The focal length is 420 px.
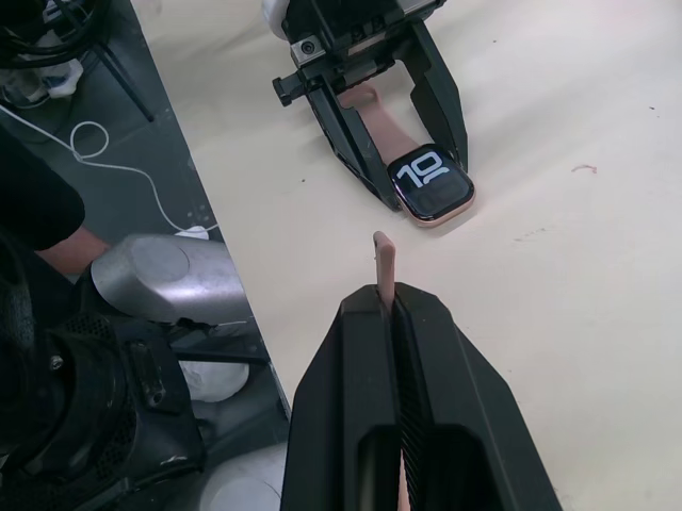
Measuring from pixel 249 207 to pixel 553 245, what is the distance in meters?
0.150

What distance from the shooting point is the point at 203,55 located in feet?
0.981

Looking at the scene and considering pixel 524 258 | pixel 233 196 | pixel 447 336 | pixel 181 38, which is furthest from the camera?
pixel 181 38

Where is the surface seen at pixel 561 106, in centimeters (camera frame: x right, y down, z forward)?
(10.8, -7.6, 20.7)

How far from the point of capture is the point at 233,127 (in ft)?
0.848

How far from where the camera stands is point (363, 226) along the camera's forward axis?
0.667 feet

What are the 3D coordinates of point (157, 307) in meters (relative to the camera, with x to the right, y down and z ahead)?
(-0.165, 0.043, 0.373)

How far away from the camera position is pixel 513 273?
0.588ft

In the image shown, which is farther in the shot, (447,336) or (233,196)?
(233,196)

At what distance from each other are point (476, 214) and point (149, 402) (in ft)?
0.784

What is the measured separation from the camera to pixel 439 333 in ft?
0.236

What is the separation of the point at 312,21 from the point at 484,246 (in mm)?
127

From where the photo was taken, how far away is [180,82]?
292 mm

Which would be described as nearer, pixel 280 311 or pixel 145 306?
pixel 280 311

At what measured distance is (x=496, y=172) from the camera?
0.655 ft

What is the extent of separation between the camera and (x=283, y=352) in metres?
0.190

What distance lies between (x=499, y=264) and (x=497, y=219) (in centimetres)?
2.2

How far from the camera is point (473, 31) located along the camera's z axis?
0.239 m

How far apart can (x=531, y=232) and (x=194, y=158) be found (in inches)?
7.68

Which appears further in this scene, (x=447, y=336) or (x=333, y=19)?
(x=333, y=19)

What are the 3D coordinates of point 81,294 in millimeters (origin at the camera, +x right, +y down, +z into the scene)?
(-216, 29, 345)

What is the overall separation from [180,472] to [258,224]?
7.64 inches

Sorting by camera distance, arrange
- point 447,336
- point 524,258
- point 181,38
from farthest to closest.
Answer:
point 181,38
point 524,258
point 447,336
